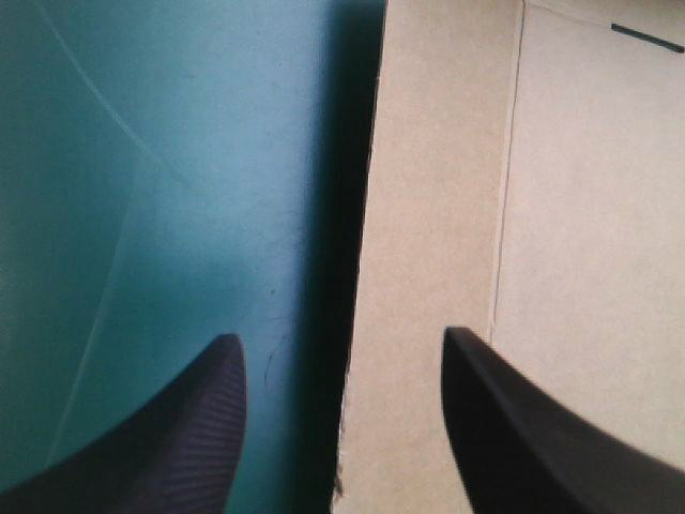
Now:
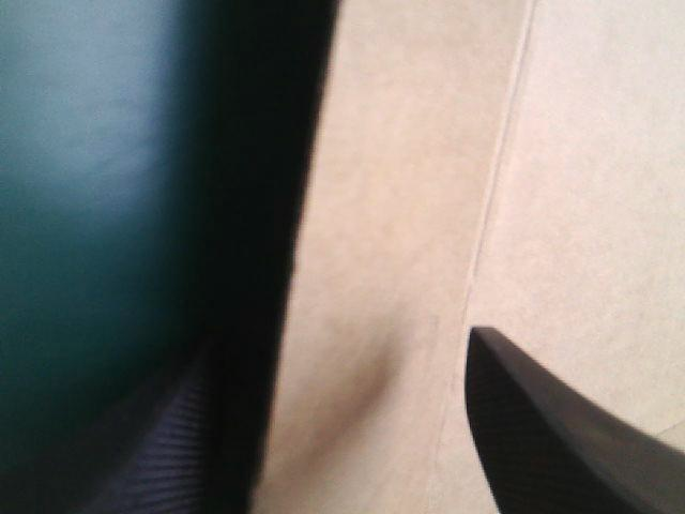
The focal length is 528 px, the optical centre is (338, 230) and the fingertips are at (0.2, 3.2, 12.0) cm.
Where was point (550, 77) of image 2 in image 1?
[532, 194]
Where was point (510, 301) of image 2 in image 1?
[528, 344]
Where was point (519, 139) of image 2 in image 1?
[515, 235]
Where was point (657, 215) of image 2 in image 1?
[667, 297]
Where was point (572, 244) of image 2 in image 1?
[579, 310]
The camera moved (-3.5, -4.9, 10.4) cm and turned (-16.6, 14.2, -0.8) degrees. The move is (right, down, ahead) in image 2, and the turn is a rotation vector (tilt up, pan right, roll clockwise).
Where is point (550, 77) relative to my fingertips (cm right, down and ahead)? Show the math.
Same point in image 1: (532, 194)
Lens distortion: small
Corrected for the turn = (532, 194) rotated by (16.6, -14.2, 0.8) degrees = (401, 41)
Parallax in x = 401 - 550 = -149 px
Pixels from centre = 401 - 338 = 63 px
Depth = (focal length * move right - pixels from centre * move ahead) / parallax = (528 * (-3.5) - 63 * 10.4) / (-149) = (-1848 - 655.2) / (-149) = -2503.2 / (-149) = 16.8 cm
Right of the camera = (x - centre x) * depth / focal length = (550 - 338) * 16.8 / 528 = 6.7 cm
Down from the camera = (y - centre y) * depth / focal length = (77 - 230) * 16.8 / 528 = -4.9 cm
Offset = (right, down, depth) - fingertips = (6.7, -4.9, 16.8) - (0.2, 3.2, 12.0) = (6.5, -8.1, 4.8) cm
Between the fingers? no
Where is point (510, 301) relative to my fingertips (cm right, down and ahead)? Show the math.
Same point in image 1: (528, 344)
Lens distortion: small
Corrected for the turn = (528, 344) rotated by (16.6, -14.2, 0.8) degrees = (386, 188)
Parallax in x = 386 - 510 = -124 px
Pixels from centre = 386 - 338 = 48 px
Depth = (focal length * move right - pixels from centre * move ahead) / parallax = (528 * (-3.5) - 48 * 10.4) / (-124) = (-1848 - 499.2) / (-124) = -2347.2 / (-124) = 18.9 cm
Right of the camera = (x - centre x) * depth / focal length = (510 - 338) * 18.9 / 528 = 6.2 cm
Down from the camera = (y - centre y) * depth / focal length = (301 - 230) * 18.9 / 528 = 2.5 cm
Offset = (right, down, depth) - fingertips = (6.2, 2.5, 18.9) - (0.2, 3.2, 12.0) = (6.0, -0.7, 6.9) cm
Between the fingers? no
